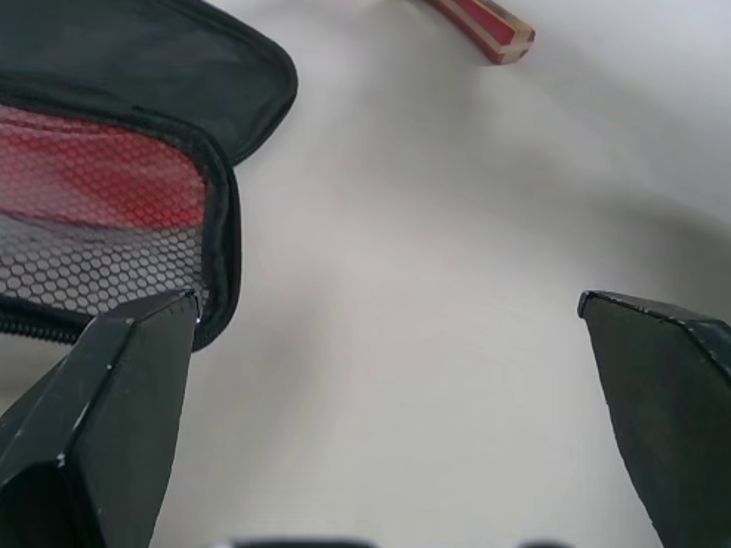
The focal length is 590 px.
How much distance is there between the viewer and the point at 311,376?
18.7 centimetres

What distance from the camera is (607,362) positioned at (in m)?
0.10

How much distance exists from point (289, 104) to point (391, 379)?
138 millimetres

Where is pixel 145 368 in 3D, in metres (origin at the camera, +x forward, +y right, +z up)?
(0.075, -0.029, -0.012)

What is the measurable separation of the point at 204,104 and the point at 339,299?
0.347 feet

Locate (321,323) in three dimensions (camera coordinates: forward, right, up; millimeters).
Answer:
(202, -15, -17)

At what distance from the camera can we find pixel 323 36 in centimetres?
31.5

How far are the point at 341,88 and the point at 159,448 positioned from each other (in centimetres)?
24.6

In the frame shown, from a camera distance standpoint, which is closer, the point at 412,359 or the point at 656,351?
the point at 656,351

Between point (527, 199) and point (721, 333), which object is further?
point (527, 199)

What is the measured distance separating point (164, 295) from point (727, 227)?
317 millimetres

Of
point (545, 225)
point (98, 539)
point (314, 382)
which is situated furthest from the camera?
point (545, 225)

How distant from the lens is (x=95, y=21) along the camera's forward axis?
258mm

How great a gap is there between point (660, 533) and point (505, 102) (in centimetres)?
28.5

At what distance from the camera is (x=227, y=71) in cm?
26.2

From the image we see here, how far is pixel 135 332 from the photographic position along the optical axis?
0.241ft

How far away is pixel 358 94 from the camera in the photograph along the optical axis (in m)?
0.30

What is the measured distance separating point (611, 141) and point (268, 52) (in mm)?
200

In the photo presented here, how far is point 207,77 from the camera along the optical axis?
256 millimetres

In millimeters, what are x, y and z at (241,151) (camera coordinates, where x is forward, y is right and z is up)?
(232, -50, 49)

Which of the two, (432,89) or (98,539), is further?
(432,89)

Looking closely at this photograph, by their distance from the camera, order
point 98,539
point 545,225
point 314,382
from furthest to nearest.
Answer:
1. point 545,225
2. point 314,382
3. point 98,539

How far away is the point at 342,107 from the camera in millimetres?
287
